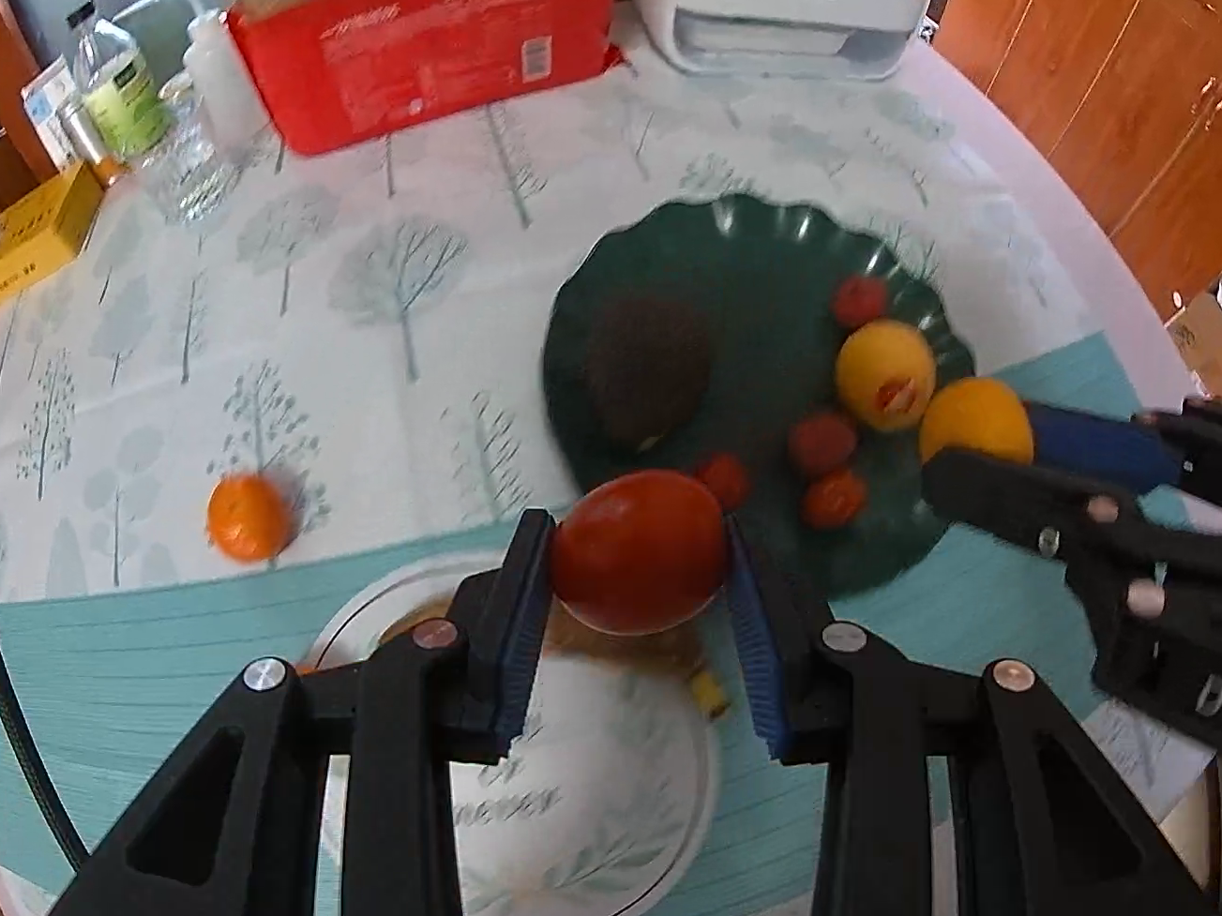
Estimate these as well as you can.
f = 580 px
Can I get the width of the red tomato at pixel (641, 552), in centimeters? 3.4
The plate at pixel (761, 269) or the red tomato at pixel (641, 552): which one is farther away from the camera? plate
